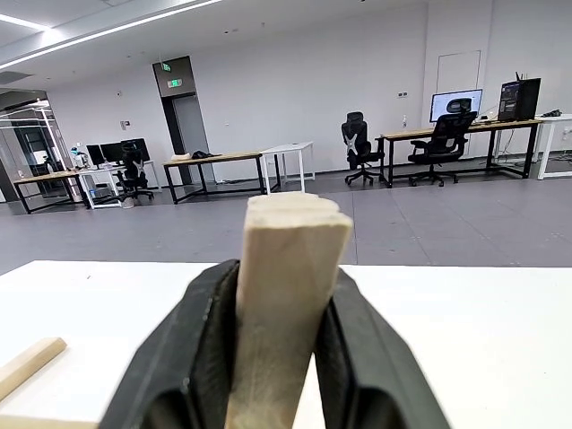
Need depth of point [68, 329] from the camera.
Approx. 38.3 centimeters
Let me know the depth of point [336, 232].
Approx. 6.3 centimeters
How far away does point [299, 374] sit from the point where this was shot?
Approx. 7.4 centimeters
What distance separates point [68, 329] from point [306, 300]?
Approx. 47.6 centimeters
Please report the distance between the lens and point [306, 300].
Approx. 6.6 centimeters
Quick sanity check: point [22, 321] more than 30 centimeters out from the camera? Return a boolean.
True
